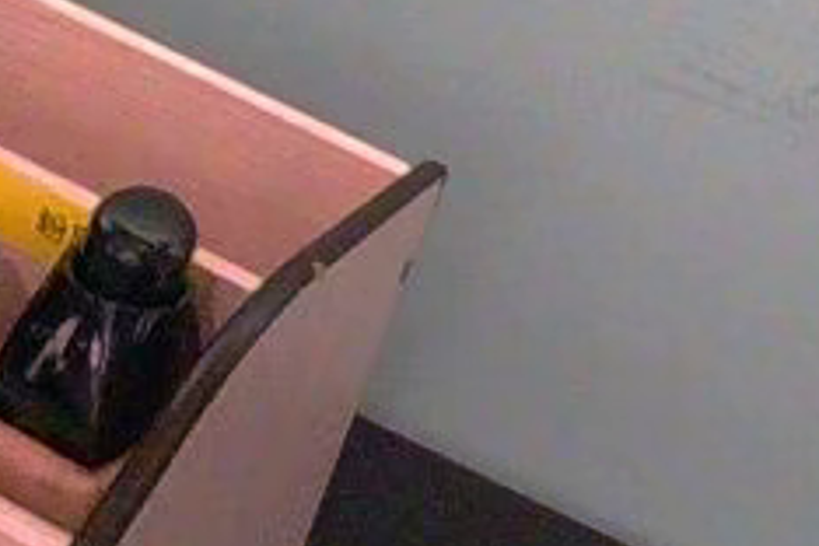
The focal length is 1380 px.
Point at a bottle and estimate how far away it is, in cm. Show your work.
Position in the image: (103, 344)
Edge pixels: (42, 441), (188, 211)
Size in the image = √((188 - 42)² + (441 - 211)²) = 272 px
True size ≈ 4.2 cm
Distance = focal length × true size / size in the image = 1380 × 4.2 / 272 = 21.3 cm
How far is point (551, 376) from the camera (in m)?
0.44
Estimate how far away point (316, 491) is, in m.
0.32
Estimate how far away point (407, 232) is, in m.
0.28
